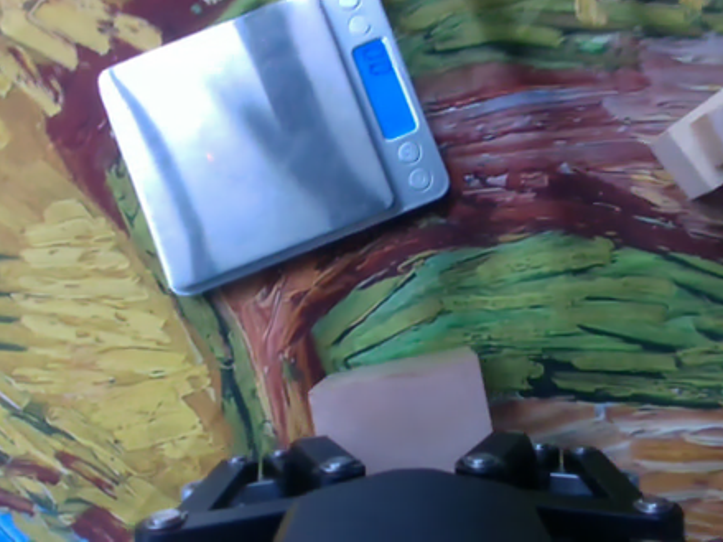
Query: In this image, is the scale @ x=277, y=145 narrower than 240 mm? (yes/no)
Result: Yes
